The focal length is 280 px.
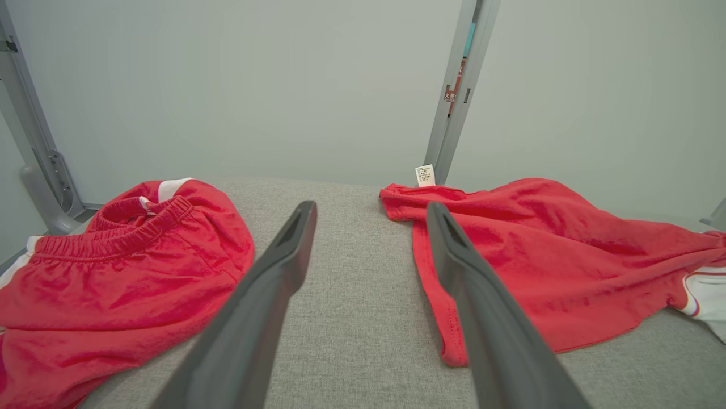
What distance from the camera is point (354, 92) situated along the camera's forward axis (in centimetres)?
64.9

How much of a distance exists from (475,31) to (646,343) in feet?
2.006

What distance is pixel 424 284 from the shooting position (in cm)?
24.4

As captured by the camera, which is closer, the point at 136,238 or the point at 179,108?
the point at 136,238

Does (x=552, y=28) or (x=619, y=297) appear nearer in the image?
(x=619, y=297)

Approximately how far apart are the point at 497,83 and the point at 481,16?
0.494ft

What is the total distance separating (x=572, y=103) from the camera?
67.3 cm

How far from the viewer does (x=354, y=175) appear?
2.469 ft

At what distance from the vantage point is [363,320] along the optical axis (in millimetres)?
225

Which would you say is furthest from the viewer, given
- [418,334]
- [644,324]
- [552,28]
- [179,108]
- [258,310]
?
[179,108]

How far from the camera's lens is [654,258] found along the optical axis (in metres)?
0.302

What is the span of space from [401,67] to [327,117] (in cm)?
20.6

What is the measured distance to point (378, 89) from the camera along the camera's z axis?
0.648m

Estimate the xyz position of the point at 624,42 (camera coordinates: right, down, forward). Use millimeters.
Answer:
(602, -351, 605)

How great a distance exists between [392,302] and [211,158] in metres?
0.662

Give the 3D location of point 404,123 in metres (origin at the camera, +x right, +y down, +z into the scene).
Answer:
(0.104, -0.178, 0.689)

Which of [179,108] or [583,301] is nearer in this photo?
[583,301]

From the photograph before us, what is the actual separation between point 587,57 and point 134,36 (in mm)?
1017

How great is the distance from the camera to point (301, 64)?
617 mm

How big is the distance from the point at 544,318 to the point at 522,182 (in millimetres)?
195

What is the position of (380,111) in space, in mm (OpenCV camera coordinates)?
(44, -204, 672)

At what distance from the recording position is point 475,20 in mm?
590

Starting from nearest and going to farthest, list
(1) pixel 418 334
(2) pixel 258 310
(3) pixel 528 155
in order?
(2) pixel 258 310 → (1) pixel 418 334 → (3) pixel 528 155
